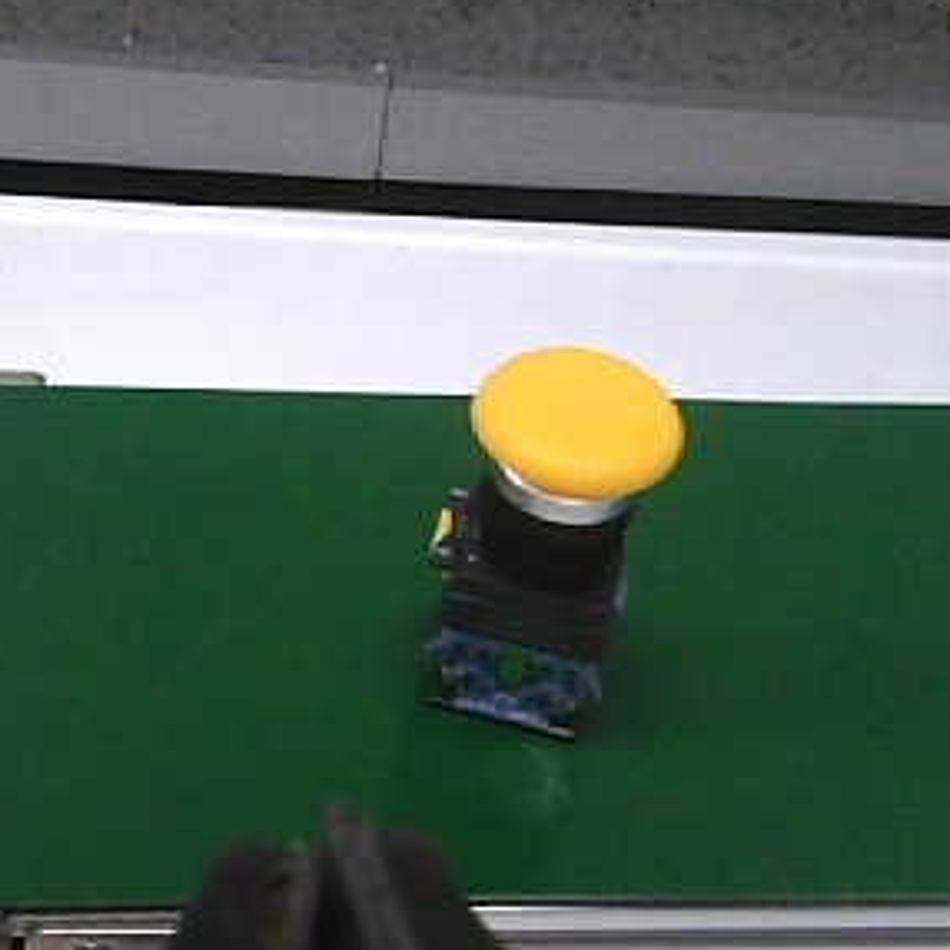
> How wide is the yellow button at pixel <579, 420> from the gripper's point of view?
0.038 m.
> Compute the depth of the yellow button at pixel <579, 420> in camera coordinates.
0.293 m.
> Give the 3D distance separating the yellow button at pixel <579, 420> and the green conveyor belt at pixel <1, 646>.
0.131 m.
